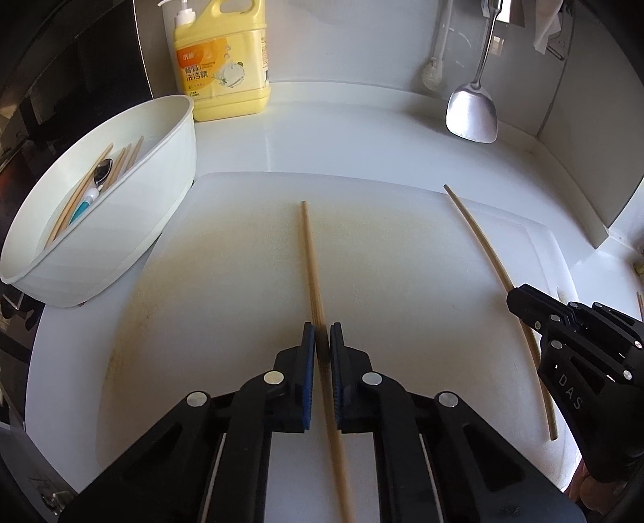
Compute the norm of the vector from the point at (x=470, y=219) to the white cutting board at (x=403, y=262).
8.9 centimeters
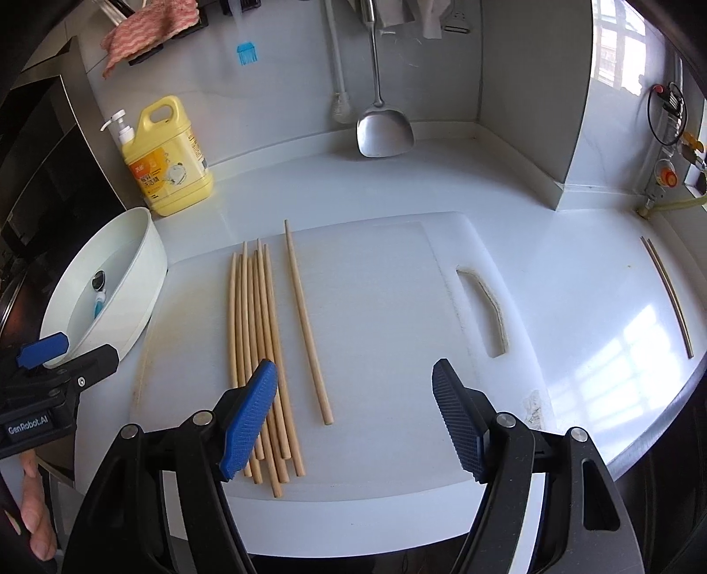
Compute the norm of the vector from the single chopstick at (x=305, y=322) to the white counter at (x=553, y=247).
29.9 centimeters
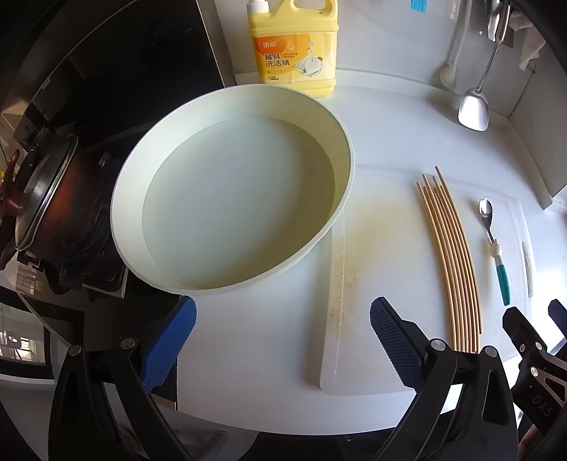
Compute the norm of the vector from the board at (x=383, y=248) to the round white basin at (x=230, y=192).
18.5 centimeters
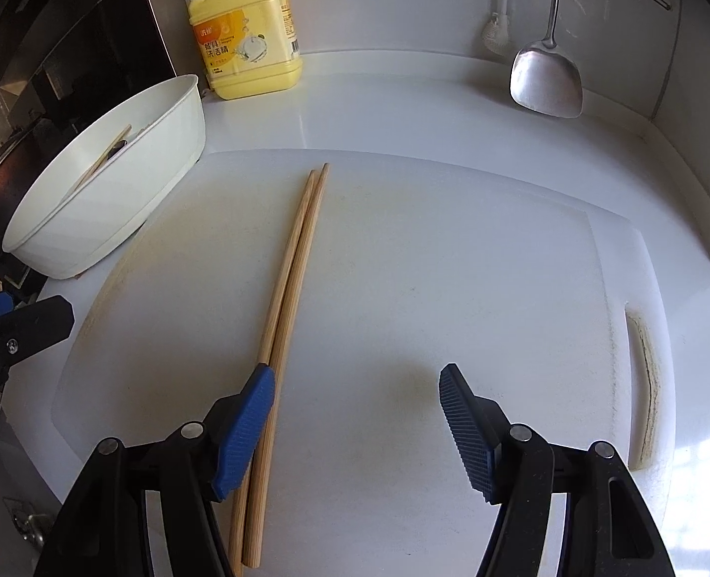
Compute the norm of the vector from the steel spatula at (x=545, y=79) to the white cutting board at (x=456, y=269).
29.2 centimeters
